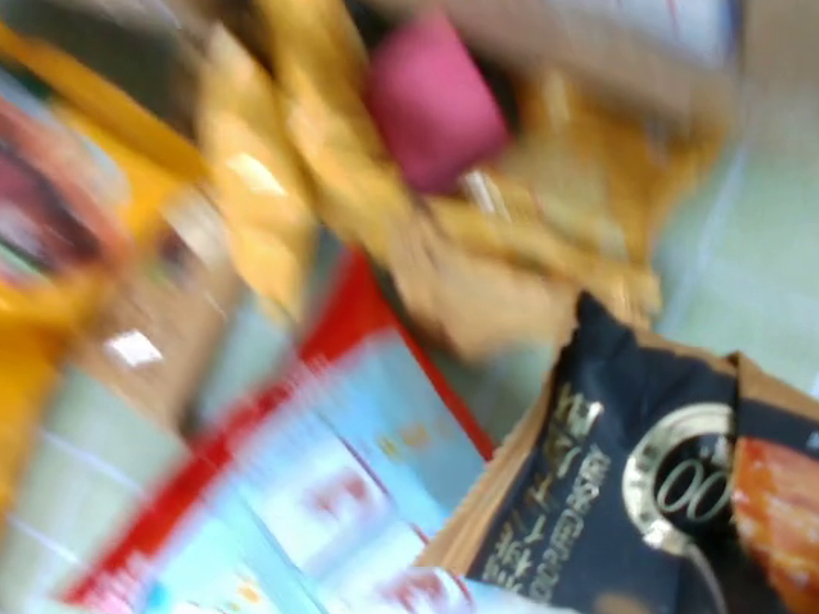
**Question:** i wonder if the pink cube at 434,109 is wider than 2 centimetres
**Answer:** yes

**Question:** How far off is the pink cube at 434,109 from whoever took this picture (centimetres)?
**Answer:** 30.8 centimetres

